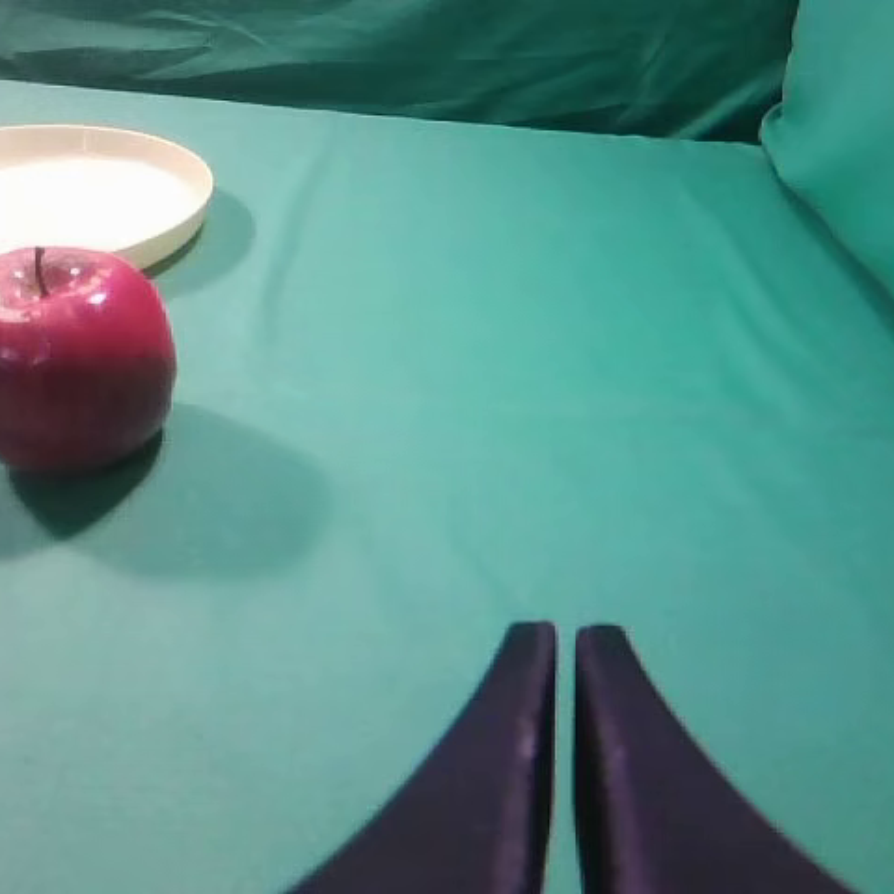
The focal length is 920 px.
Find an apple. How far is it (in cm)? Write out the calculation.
Position in the image: (62, 360)
Edge pixels: (70, 248), (70, 472)
Apparent span = 472 − 248 = 224 px
True span ≈ 7.9 cm
Distance = focal length × true span ÷ apparent span = 920 × 7.9 ÷ 224 = 32.4 cm
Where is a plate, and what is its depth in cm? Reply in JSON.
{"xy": [79, 187], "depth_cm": 52.0}
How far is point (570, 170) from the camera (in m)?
0.61
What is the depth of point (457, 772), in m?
0.08
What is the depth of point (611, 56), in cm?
68.4
